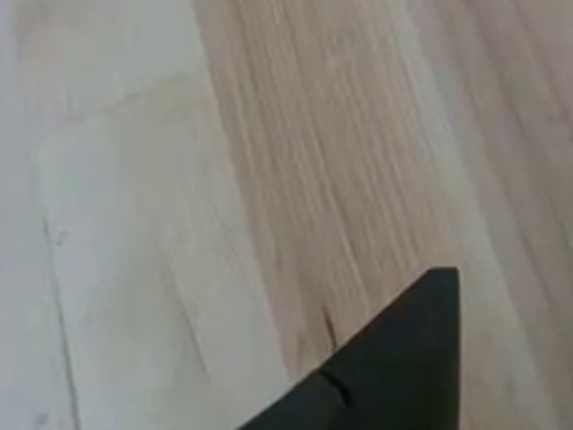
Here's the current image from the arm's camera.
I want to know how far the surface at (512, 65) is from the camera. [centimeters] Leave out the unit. 14.6
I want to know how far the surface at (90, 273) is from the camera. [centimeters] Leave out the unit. 17.6
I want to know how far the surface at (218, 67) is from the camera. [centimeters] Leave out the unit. 17.3
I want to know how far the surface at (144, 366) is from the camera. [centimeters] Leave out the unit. 16.7
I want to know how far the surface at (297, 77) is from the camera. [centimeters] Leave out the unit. 16.5
